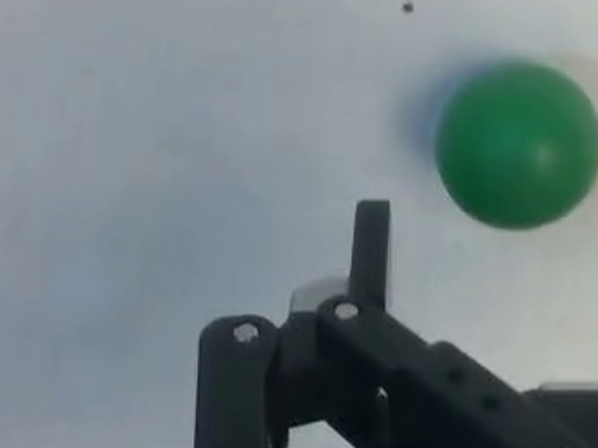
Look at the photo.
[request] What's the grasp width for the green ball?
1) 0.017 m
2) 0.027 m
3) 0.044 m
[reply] 3) 0.044 m
